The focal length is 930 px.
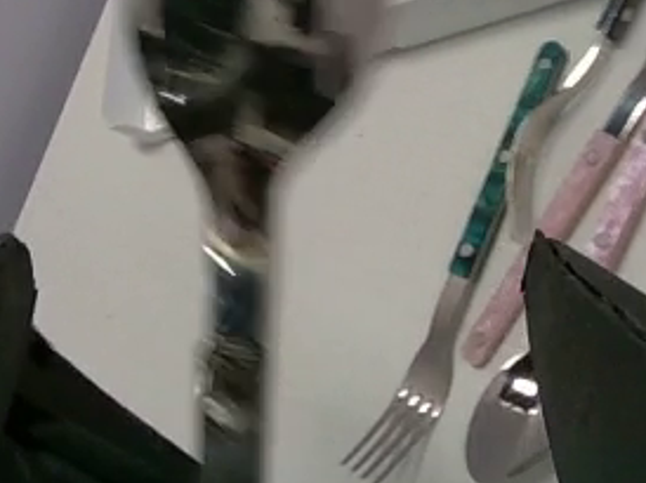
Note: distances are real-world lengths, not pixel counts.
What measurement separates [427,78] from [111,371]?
10.81 inches

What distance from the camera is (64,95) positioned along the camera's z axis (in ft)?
2.415

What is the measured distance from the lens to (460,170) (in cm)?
44.3

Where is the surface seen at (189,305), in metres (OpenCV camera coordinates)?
(-0.079, 0.037, 0.551)

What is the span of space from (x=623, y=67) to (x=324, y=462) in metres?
0.232

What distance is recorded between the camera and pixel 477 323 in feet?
1.343

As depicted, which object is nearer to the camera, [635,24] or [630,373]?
[630,373]

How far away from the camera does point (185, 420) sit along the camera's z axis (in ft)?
1.743

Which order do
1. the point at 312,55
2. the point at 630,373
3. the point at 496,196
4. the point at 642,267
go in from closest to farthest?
the point at 630,373
the point at 312,55
the point at 642,267
the point at 496,196

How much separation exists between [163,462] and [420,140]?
30.2 cm

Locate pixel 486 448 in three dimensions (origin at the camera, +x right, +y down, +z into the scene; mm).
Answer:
(66, 83, 382)

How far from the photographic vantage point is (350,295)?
1.544 ft

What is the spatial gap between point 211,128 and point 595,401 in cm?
6.8

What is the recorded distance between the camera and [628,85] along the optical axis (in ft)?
1.270

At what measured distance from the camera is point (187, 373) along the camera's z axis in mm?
539

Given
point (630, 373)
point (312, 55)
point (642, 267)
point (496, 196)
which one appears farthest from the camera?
point (496, 196)

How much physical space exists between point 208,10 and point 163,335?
445 millimetres

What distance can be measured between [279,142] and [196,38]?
0.021 m

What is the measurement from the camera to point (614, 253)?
0.373 metres

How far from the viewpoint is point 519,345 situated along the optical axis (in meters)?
0.401

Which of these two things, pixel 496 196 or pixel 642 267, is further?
pixel 496 196

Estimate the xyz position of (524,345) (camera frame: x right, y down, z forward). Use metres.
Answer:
(0.086, 0.043, 0.399)
